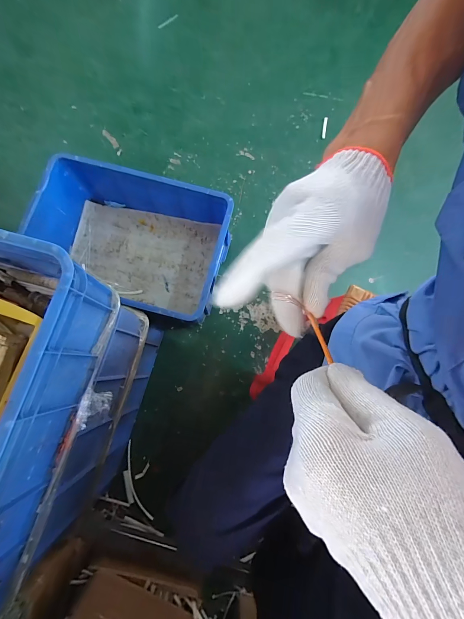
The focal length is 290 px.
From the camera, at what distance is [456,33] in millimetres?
237

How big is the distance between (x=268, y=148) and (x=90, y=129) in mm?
840

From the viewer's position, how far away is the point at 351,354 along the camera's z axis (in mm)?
401

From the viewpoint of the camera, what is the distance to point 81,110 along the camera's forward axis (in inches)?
54.54

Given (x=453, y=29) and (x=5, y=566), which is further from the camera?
(x=5, y=566)

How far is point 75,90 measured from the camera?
1417 millimetres

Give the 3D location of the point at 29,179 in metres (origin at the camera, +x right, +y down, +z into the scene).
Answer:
(-0.975, -0.629, 1.388)

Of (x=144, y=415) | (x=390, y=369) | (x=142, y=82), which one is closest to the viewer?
(x=390, y=369)

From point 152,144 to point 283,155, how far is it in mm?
590

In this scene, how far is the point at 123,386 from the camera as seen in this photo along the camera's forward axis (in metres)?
0.80

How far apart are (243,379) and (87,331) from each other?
63.0 cm

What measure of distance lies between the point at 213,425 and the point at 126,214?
0.89m

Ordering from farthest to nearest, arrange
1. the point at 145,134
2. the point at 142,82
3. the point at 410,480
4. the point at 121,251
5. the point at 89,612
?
the point at 142,82 > the point at 145,134 > the point at 121,251 > the point at 89,612 > the point at 410,480

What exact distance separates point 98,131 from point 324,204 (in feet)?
5.06

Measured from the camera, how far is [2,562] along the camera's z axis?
0.45 meters

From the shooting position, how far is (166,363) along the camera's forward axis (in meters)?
1.05

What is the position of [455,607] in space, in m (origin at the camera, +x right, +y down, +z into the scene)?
(0.084, 0.112, 0.108)

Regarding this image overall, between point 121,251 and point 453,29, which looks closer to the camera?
point 453,29

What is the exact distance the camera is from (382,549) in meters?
0.12

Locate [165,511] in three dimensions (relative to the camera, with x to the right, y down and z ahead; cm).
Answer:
(-21.5, 65.6, 93.4)

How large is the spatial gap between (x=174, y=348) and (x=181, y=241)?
42.3cm

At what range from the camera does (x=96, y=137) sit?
133.6cm

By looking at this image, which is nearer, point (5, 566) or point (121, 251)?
point (5, 566)
